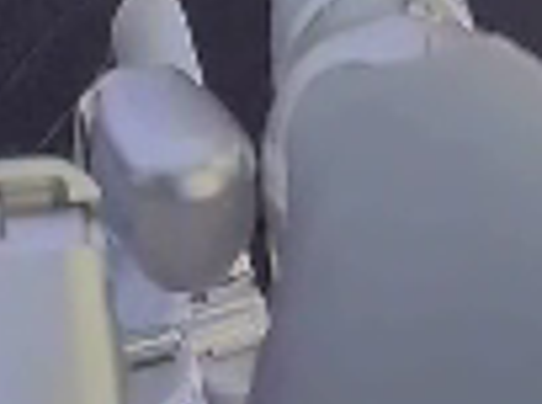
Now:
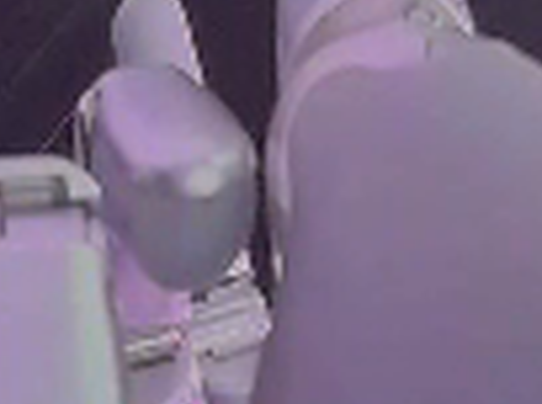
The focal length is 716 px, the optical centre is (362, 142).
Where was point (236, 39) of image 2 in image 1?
[232, 42]
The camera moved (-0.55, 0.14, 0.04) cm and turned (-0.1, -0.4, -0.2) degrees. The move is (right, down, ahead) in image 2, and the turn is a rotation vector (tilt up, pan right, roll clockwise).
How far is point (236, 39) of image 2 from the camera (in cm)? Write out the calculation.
In image 1: (232, 42)
Lens distortion: too large to triangulate
Depth by eye ~ 91.1 cm
